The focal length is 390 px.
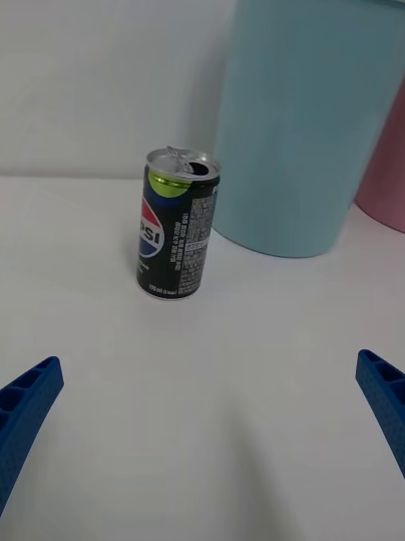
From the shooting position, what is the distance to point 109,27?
0.379 meters

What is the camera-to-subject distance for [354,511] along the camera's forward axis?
0.190 m

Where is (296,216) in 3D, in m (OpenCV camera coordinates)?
(0.085, -0.049, 0.352)

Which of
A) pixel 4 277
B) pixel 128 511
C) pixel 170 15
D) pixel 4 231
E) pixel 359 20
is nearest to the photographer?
pixel 128 511

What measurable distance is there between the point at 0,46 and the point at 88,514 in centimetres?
40.0

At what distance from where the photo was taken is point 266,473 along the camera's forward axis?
0.655 ft

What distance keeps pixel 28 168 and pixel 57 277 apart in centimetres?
19.5

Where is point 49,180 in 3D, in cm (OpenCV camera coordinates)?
(-17.3, -10.3, 44.5)

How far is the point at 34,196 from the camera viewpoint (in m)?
0.411

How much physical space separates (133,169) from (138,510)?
1.227 feet

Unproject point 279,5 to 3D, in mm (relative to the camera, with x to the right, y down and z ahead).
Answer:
(54, -187, 267)

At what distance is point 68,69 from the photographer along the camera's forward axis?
393 millimetres

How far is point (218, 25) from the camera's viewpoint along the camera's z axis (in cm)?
40.1

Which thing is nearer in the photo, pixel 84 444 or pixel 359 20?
pixel 84 444

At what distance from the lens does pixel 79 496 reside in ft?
0.592

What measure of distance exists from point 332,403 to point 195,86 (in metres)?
0.355

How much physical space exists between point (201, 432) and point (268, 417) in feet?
0.131

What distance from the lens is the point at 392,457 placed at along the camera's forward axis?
0.215m

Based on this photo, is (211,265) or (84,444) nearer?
(84,444)

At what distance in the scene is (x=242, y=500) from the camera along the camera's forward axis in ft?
0.615

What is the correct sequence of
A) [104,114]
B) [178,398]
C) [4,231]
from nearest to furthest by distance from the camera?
[178,398], [4,231], [104,114]

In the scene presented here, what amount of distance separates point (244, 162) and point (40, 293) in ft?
0.650

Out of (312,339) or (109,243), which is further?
(109,243)
